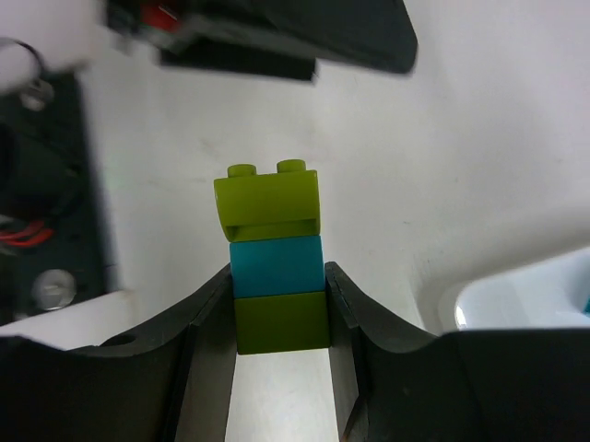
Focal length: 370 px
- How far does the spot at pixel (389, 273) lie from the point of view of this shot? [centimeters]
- 24.8 centimeters
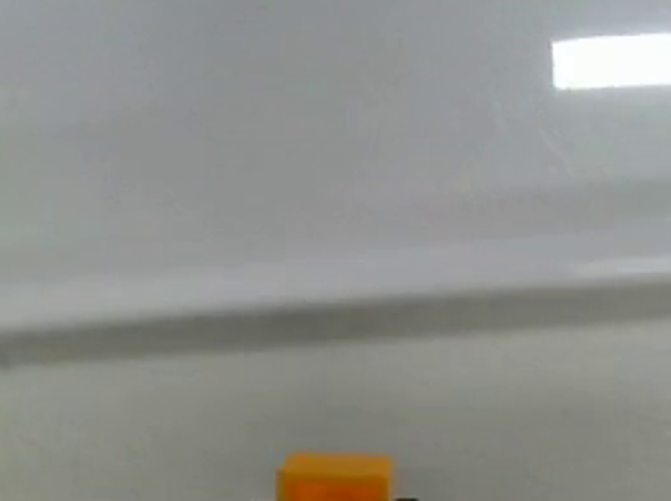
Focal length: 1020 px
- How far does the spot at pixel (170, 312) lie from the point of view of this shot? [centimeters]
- 21.1 centimeters
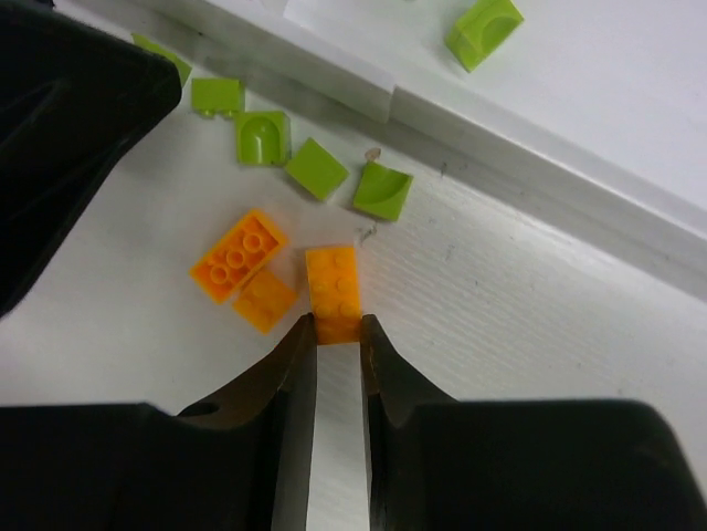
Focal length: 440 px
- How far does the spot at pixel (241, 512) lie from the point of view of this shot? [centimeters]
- 6.4 centimeters
